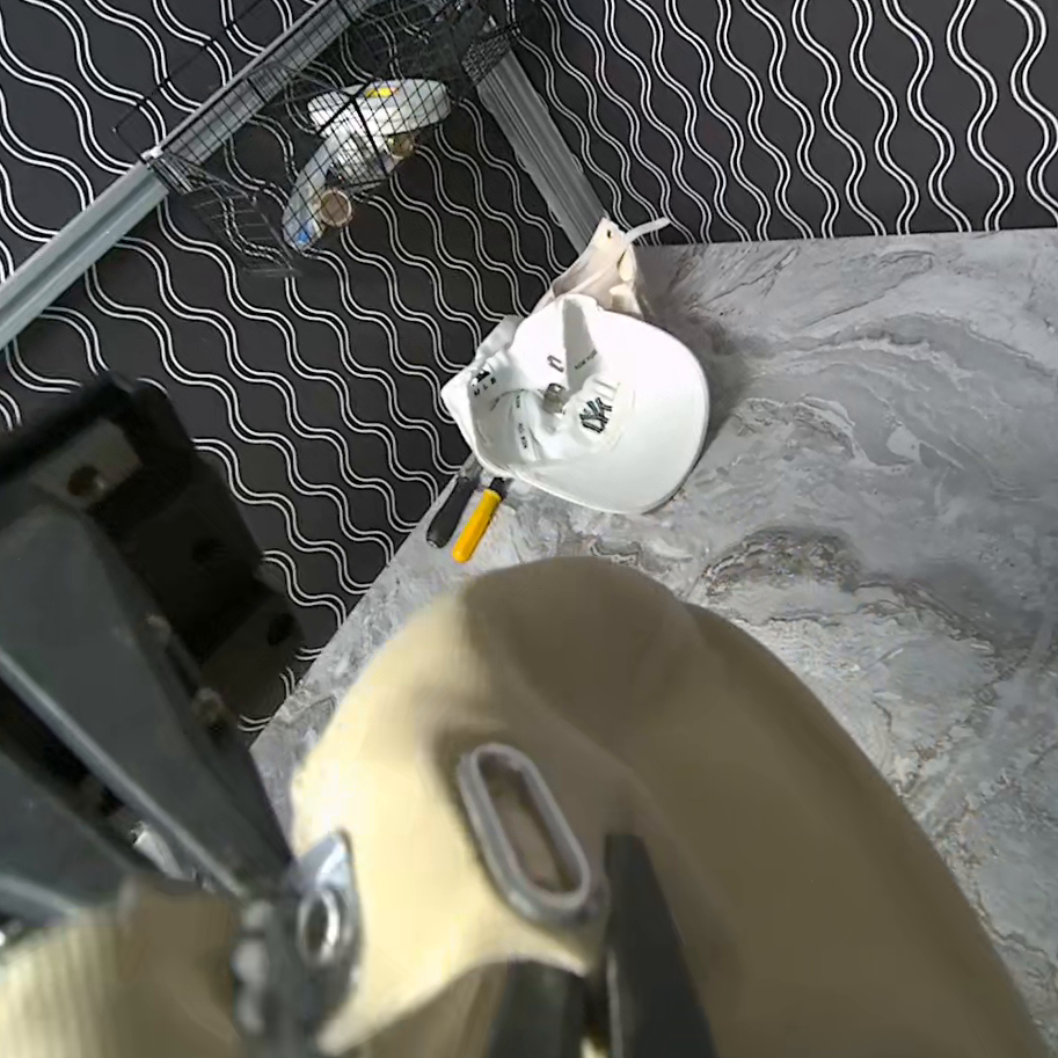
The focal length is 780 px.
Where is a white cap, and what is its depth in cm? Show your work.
Location: (578, 399)
Endpoints: (540, 488), (619, 314)
Size in the image = √((619 - 540)² + (488 - 314)²) = 191 px
True size ≈ 17.2 cm
Depth = focal length × true size / size in the image = 780 × 17.2 / 191 = 70.2 cm
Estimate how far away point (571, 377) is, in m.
0.764
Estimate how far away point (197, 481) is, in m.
0.148
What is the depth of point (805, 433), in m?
0.630
